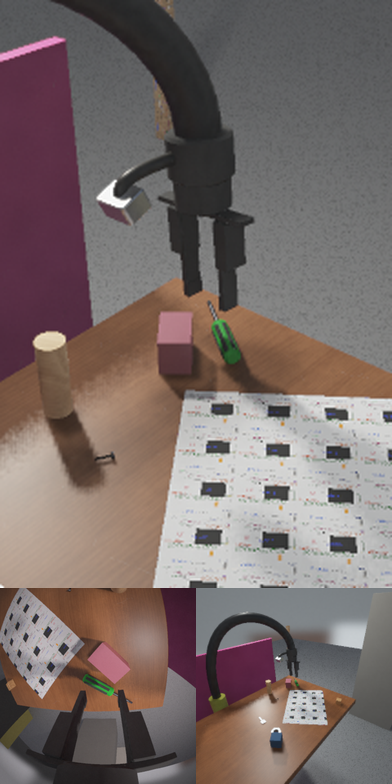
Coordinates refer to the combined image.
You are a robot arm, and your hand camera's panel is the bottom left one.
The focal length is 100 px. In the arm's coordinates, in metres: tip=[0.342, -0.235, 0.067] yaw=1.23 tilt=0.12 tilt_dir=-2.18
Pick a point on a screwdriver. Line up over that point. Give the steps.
Screwdriver: at (100, 686)
Where the gripper would land: (106, 680)
Offset right in the image ≈ -0.010 m
Offset up in the image ≈ -0.005 m
Image right, in the arm's axes = (cos(yaw), sin(yaw)) = (cos(1.23), sin(1.23)) = (0.334, 0.942)
Image up, in the arm's axes = (-sin(yaw), cos(yaw)) = (-0.942, 0.334)
Move = offset right · image right + offset up · image up = -0.010 · (0.334, 0.942) + (-0.005) · (-0.942, 0.334) = (0.001, -0.011) m
New position = tip + move = (0.342, -0.235) + (0.001, -0.011) = (0.343, -0.246) m
Length of the move = √(0.001² + (-0.011)²) = 0.011 m
Already lined up (within 0.02 m)? 0.011 < 0.02, so yes
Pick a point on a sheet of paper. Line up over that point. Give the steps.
Sheet of paper: at (37, 641)
Where the gripper would land: (106, 680)
Offset right in the image ≈ -0.162 m
Offset up in the image ≈ 0.094 m
Image right, in the arm's axes = (cos(yaw), sin(yaw)) = (cos(1.23), sin(1.23)) = (0.334, 0.942)
Image up, in the arm's axes = (-sin(yaw), cos(yaw)) = (-0.942, 0.334)
Move = offset right · image right + offset up · image up = -0.162 · (0.334, 0.942) + 0.094 · (-0.942, 0.334) = (-0.143, -0.121) m
New position = tip + move = (0.342, -0.235) + (-0.143, -0.121) = (0.199, -0.356) m
Length of the move = √((-0.143)² + (-0.121)²) = 0.187 m
Already lined up (within 0.02 m)? 0.187 ≥ 0.02, so no
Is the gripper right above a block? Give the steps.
Block: at (109, 662)
Where the gripper would land: (106, 680)
Offset right in the image ≈ 0.010 m
Offset up in the image ≈ 0.046 m
Image right, in the arm's axes = (cos(yaw), sin(yaw)) = (cos(1.23), sin(1.23)) = (0.334, 0.942)
Image up, in the arm's axes = (-sin(yaw), cos(yaw)) = (-0.942, 0.334)
Move = offset right · image right + offset up · image up = 0.010 · (0.334, 0.942) + 0.046 · (-0.942, 0.334) = (-0.040, 0.025) m
New position = tip + move = (0.342, -0.235) + (-0.040, 0.025) = (0.302, -0.210) m
Length of the move = √((-0.040)² + 0.025²) = 0.047 m
Lined up (within 0.02 m)? 0.047 ≥ 0.02, so no
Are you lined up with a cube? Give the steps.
Cube: at (11, 684)
Where the gripper would land: (106, 680)
Offset right in the image ≈ -0.327 m
Offset up in the image ≈ -0.018 m
Image right, in the arm's axes = (cos(yaw), sin(yaw)) = (cos(1.23), sin(1.23)) = (0.334, 0.942)
Image up, in the arm's axes = (-sin(yaw), cos(yaw)) = (-0.942, 0.334)
Move = offset right · image right + offset up · image up = -0.327 · (0.334, 0.942) + (-0.018) · (-0.942, 0.334) = (-0.092, -0.314) m
New position = tip + move = (0.342, -0.235) + (-0.092, -0.314) = (0.250, -0.549) m
Length of the move = √((-0.092)² + (-0.314)²) = 0.327 m
Lined up (within 0.02 m)? 0.327 ≥ 0.02, so no
